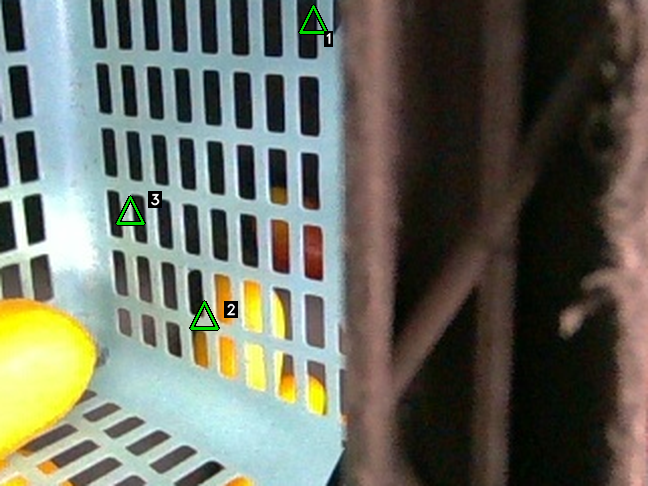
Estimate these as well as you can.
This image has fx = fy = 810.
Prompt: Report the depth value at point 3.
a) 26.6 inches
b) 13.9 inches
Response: b) 13.9 inches

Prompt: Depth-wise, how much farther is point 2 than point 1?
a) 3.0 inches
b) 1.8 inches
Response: a) 3.0 inches

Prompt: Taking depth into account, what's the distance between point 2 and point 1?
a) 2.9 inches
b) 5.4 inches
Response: b) 5.4 inches

